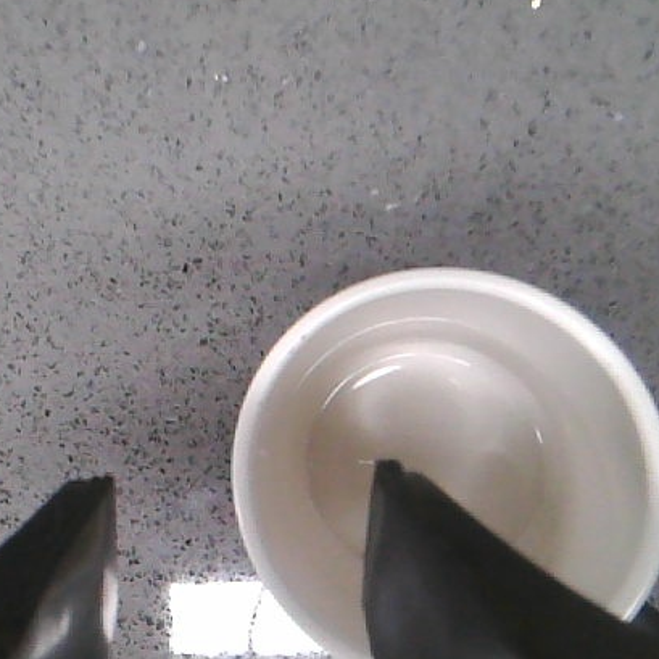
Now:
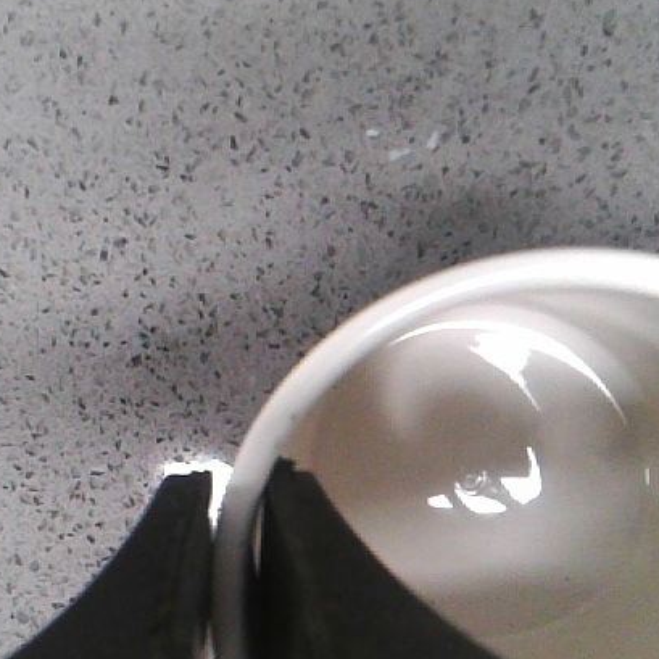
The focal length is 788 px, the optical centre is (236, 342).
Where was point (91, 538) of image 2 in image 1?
[163, 472]
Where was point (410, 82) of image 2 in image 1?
[400, 158]
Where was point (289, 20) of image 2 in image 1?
[320, 117]
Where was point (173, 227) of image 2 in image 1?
[235, 250]
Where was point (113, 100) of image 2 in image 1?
[198, 165]
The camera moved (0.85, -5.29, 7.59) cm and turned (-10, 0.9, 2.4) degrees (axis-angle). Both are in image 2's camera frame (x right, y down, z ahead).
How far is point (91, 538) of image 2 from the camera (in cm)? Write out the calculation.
Same point in image 1: (163, 472)
Lens distortion: small
Corrected for the turn = (163, 472) rotated by (10, -0.9, -2.4) degrees = (154, 337)
Shift in y = 337 − 538 = -201 px
Pixels from centre = 337 − 342 = -5 px
Depth = (focal length × move down − pixels from centre × move ahead) ÷ shift = (788 × (-5.29) − (-5) × 7.59) ÷ (-201) = (-4168.52 − (-37.95)) ÷ (-201) = -4130.57 ÷ (-201) = 20.6 cm
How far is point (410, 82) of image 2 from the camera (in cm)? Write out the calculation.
Same point in image 1: (400, 158)
Lens distortion: small
Corrected for the turn = (400, 158) rotated by (10, -0.9, -2.4) degrees = (385, -1)
Shift in y = -1 − 82 = -83 px
Pixels from centre = -1 − 342 = -343 px
Depth = (focal length × move down − pixels from centre × move ahead) ÷ shift = (788 × (-5.29) − (-343) × 7.59) ÷ (-83) = (-4168.52 − (-2603.37)) ÷ (-83) = -1565.15 ÷ (-83) = 18.9 cm
